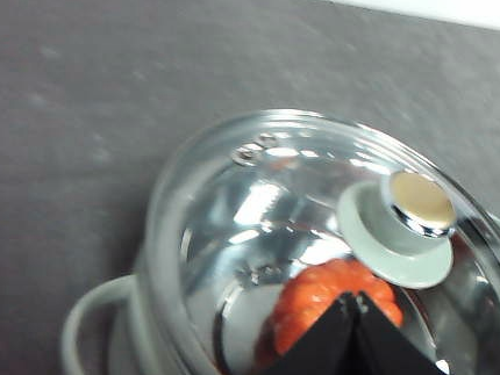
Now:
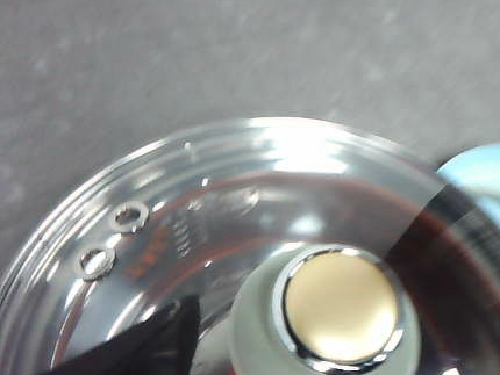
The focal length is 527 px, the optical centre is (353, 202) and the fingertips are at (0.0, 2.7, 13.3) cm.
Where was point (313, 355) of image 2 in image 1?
[408, 217]
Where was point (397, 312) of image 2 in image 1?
[452, 218]
